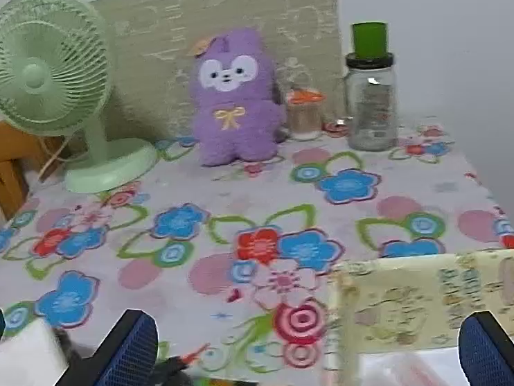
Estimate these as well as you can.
Operator: With y measured upward from the image's bottom edge, is the y of the purple plush toy greater than the y of the green desk fan? Answer in JSON.
Robot: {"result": "no"}
Operator: If the goal is to get the green desk fan farther from the photo's vertical midline, should I tap its left or right side? Answer in JSON.
Robot: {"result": "right"}
Operator: Once the photo is flipped left to right, which side of the frame holds the green desk fan, left or right? Answer in JSON.
Robot: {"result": "right"}
Operator: In a coordinate system for this image where y increases upward, would the green desk fan get a lower y value than the purple plush toy? Answer in JSON.
Robot: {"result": "no"}
